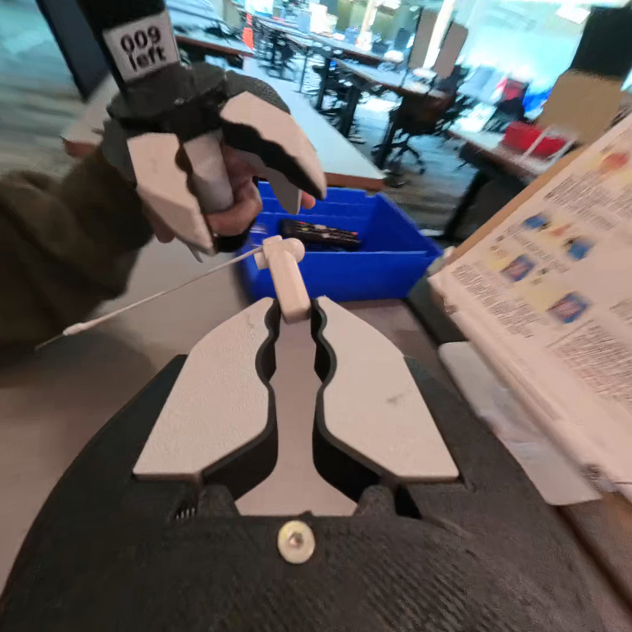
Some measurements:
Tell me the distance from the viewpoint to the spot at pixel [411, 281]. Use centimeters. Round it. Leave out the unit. 53
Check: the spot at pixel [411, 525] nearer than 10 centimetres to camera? Yes.
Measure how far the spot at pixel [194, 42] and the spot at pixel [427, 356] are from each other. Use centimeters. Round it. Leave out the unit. 285
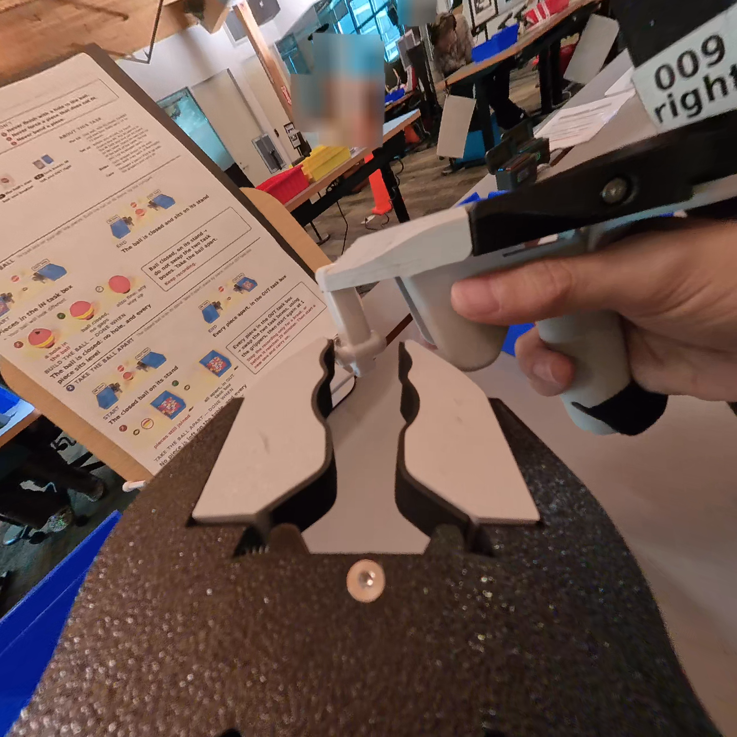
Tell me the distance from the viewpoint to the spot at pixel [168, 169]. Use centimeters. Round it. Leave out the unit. 36
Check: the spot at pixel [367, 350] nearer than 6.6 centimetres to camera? No.
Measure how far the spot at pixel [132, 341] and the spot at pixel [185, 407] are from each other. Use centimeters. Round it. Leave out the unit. 9
